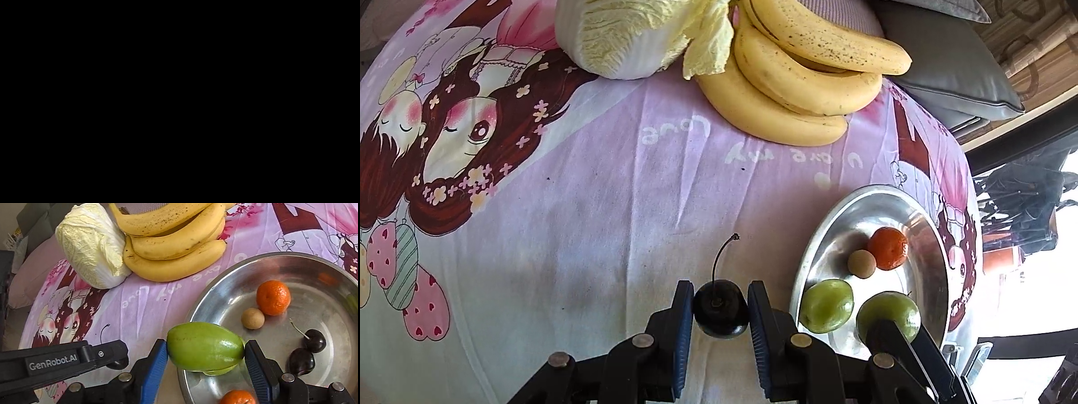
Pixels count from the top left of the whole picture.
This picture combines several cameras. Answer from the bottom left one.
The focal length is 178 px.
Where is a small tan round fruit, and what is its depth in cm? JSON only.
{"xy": [252, 319], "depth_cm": 19.0}
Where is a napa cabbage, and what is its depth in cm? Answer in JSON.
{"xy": [94, 248], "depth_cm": 22.1}
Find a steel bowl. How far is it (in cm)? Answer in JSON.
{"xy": [354, 291], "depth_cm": 15.7}
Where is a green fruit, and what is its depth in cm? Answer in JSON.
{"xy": [205, 347], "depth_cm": 11.0}
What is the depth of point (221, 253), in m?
0.278
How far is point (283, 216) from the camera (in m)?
0.292
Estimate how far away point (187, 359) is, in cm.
11.2
